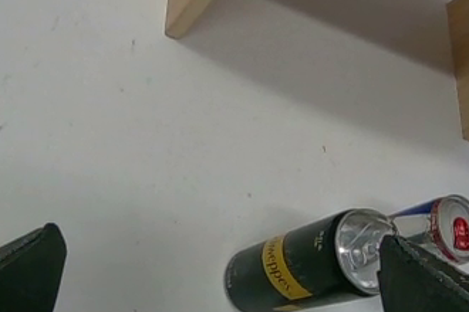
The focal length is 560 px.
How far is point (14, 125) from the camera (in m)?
0.40
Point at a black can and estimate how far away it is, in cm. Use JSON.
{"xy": [323, 263], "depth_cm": 33.8}
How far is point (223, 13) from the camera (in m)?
0.53
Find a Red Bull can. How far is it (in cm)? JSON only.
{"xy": [446, 227], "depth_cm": 40.5}
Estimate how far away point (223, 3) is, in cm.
53.8
